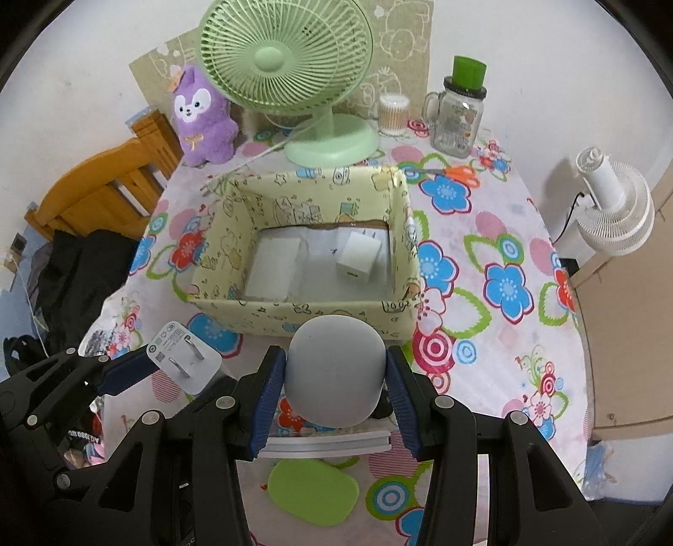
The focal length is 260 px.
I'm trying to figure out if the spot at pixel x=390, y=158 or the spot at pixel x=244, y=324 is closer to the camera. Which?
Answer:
The spot at pixel x=244, y=324.
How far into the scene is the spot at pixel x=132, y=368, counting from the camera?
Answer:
107 mm.
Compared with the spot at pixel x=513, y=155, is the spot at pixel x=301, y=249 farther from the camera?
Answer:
No.
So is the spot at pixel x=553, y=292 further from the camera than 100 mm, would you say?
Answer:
Yes.
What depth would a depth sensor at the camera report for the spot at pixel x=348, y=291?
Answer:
288 mm.
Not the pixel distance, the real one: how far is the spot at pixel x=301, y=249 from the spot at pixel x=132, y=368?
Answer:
213 mm.
